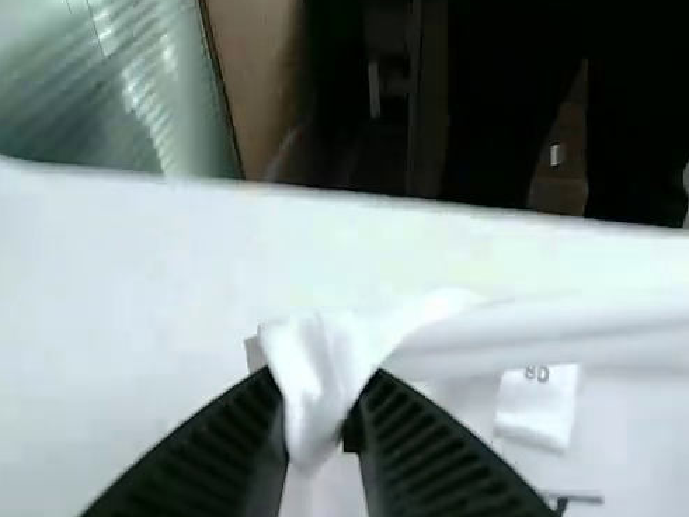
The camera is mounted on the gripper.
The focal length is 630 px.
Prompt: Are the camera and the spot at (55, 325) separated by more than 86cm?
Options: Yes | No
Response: No

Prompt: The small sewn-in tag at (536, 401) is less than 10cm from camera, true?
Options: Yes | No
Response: No

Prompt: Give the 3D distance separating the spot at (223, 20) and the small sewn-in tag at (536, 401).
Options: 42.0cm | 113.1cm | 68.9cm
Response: 113.1cm

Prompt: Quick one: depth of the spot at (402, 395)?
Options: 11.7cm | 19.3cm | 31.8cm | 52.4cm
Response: 11.7cm

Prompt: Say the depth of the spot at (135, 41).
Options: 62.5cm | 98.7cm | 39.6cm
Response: 98.7cm

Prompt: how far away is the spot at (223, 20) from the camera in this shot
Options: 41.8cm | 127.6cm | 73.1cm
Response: 127.6cm

